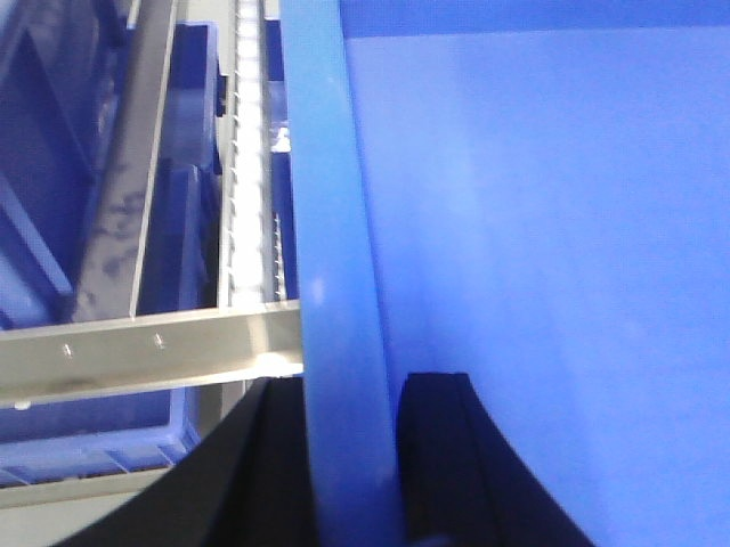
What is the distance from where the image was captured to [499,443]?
0.09m

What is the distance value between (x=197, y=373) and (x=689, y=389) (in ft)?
0.93

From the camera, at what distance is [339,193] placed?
0.12m

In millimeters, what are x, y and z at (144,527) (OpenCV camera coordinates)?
(-24, 33, 67)

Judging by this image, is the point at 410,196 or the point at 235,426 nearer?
the point at 235,426

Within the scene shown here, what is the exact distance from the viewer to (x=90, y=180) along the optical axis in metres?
0.45

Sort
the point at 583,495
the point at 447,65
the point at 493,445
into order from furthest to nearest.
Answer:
the point at 447,65 → the point at 583,495 → the point at 493,445

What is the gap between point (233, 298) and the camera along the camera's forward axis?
1.232ft

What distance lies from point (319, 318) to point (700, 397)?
236mm

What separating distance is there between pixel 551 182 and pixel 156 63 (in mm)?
359

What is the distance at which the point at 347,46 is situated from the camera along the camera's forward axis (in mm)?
329

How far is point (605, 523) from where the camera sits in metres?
0.24

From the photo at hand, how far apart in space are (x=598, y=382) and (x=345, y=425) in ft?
0.69

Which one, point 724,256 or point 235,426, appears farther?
point 724,256

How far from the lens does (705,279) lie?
28.6 cm

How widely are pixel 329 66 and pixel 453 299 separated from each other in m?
0.15

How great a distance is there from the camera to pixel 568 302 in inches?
10.92

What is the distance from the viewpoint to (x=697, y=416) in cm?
26.1

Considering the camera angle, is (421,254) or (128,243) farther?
(128,243)

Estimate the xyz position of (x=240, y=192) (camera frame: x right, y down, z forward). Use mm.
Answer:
(-83, -42, 419)

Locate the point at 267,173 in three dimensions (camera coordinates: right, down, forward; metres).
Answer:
(-0.066, -0.058, 0.442)

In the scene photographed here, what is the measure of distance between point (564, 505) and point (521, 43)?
0.25 metres

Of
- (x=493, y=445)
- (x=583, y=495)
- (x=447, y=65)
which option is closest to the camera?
(x=493, y=445)
